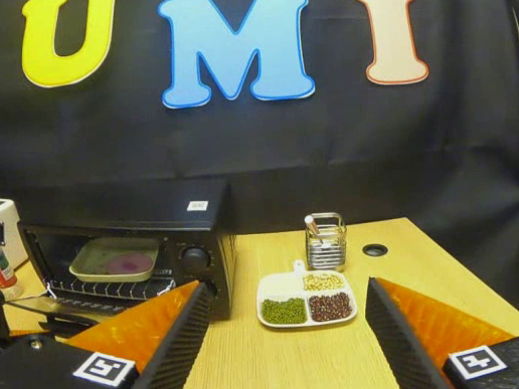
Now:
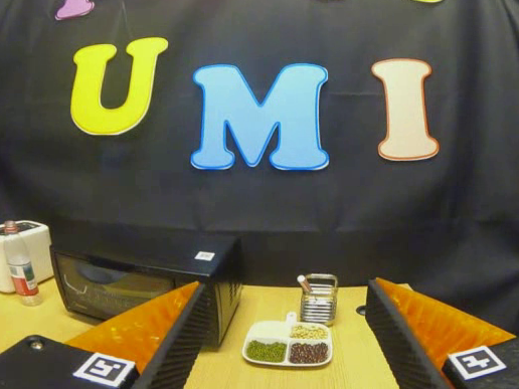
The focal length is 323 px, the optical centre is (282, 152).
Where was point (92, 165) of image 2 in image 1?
[51, 122]
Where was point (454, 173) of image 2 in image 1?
[444, 98]
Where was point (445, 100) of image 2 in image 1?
[430, 25]
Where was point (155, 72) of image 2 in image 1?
[114, 10]
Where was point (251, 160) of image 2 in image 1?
[230, 93]
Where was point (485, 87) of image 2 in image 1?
[470, 16]
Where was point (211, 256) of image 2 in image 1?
[205, 206]
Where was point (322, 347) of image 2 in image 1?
[342, 298]
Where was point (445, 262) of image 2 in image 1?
[441, 192]
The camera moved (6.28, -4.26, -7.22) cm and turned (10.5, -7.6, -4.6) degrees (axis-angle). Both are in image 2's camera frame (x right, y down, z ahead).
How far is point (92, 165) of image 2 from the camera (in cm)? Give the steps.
Match in image 1: (51, 122)
Lens distortion: too large to triangulate
Estimated depth ≈ 83.2 cm
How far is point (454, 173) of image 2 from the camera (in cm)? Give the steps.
Match in image 1: (444, 98)
Lens distortion: too large to triangulate
Estimated depth ≈ 75.1 cm
